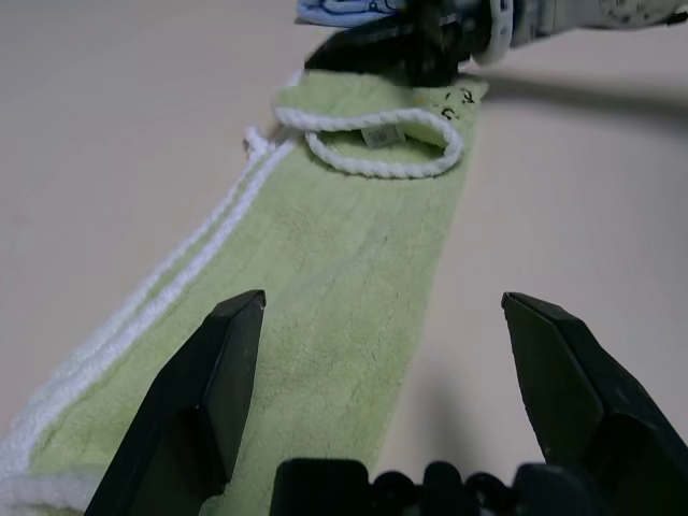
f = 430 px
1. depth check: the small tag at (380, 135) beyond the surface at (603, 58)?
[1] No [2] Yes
1
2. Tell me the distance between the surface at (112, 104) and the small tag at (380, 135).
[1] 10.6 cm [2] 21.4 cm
2
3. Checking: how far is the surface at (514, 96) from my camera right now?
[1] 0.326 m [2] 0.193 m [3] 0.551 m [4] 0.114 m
1
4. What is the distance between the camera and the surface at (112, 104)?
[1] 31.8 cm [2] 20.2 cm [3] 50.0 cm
1
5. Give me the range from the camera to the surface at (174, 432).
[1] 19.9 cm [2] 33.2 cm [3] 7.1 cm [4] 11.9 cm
3
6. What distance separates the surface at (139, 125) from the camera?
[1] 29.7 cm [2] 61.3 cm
1
